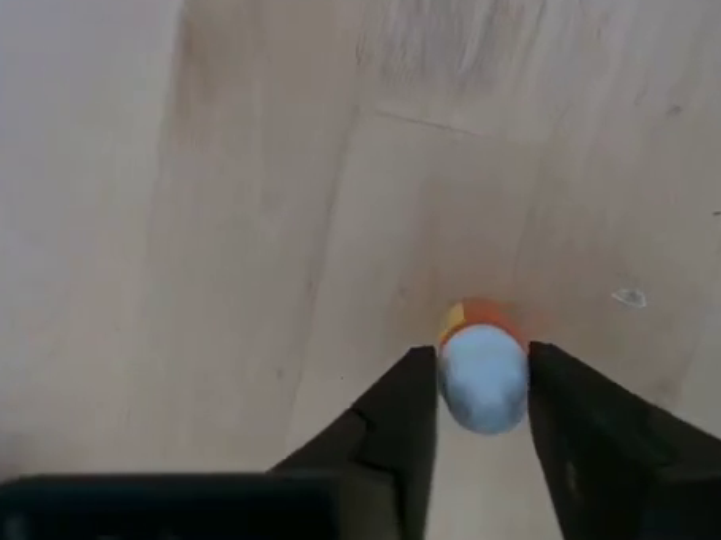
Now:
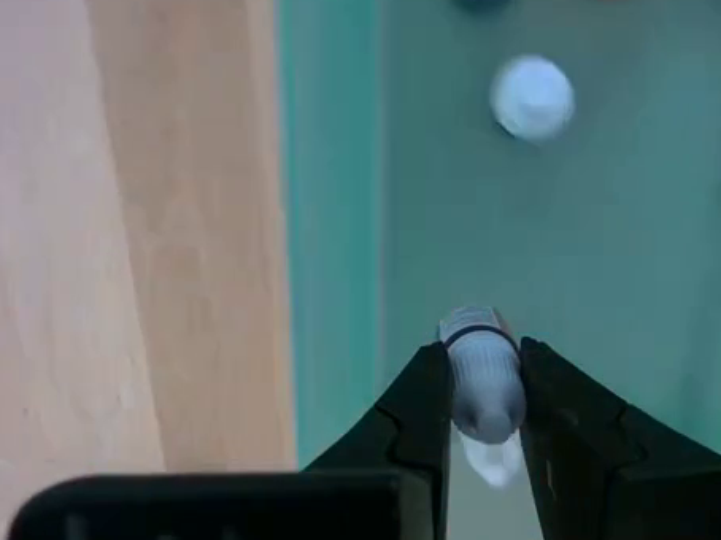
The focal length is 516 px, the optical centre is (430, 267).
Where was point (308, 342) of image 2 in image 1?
out of view
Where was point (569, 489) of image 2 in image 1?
on the gripper
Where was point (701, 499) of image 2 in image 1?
on the gripper
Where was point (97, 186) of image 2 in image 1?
out of view
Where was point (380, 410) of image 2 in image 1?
on the gripper
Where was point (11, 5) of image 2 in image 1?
out of view
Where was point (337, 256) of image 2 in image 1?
out of view
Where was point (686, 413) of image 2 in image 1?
out of view
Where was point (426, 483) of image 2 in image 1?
on the gripper
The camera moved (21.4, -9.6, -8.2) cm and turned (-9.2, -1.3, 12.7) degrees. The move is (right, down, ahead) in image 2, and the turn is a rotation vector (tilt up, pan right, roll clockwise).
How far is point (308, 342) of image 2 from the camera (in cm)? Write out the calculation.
Match in image 1: out of view, so can't triangulate
Depth ≈ 18.1 cm
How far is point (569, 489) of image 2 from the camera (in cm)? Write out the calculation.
Match in image 1: it moves with the camera, so can't triangulate
Depth ≈ 7.1 cm
